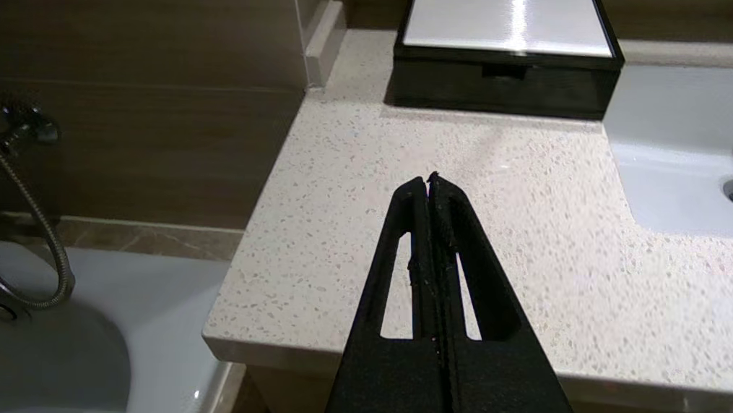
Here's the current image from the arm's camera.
Q1. Is point x=131, y=354 nearer to the point the photo was taken from than point x=530, y=11? Write 1 for yes and 0 for no.
A1. 0

Q2. camera distance: point x=44, y=152 less than point x=576, y=328? Write 1 for yes and 0 for no.
A2. 0

Q3. distance from camera to point x=496, y=95? (Unit: meters)
A3. Looks like 0.472 m.

Q4. What is the Euclidean distance between point x=576, y=328 and point x=44, y=152? (Unit: meters)
A4. About 0.725 m.

